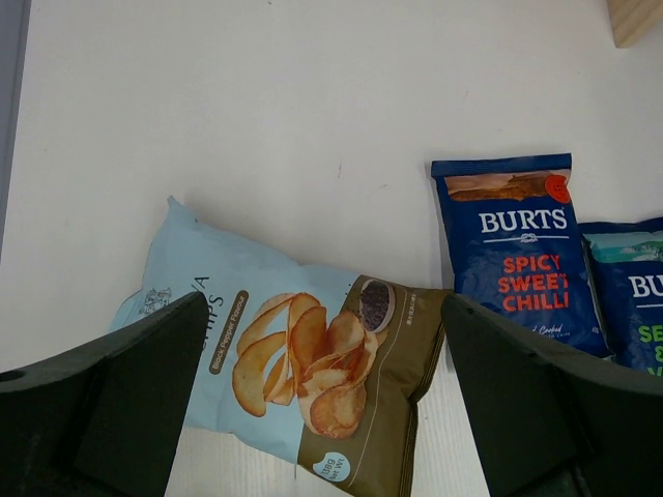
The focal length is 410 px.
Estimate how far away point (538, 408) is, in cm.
8.4
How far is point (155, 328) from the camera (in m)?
0.106
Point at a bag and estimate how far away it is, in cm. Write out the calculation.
Pixel: (318, 359)
Edge pixels: (248, 445), (310, 265)
Size in pixels = √((310 − 248)² + (445 − 265)²) = 190 px
Physical size ≈ 13.7 cm
Distance = focal length × physical size ÷ size in pixels = 410 × 13.7 ÷ 190 = 29.6 cm
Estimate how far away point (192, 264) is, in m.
0.307
